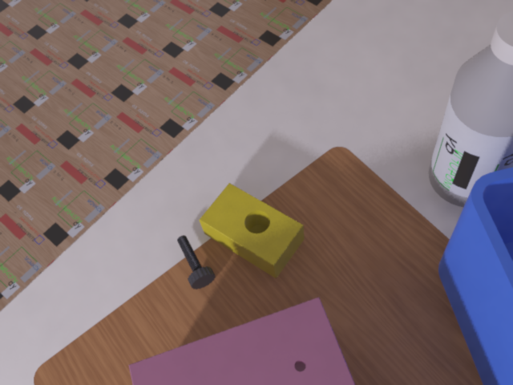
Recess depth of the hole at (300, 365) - 0.5 centimeters
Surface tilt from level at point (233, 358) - 0°
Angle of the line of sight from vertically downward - 31°
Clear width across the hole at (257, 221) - 1.9 centimeters
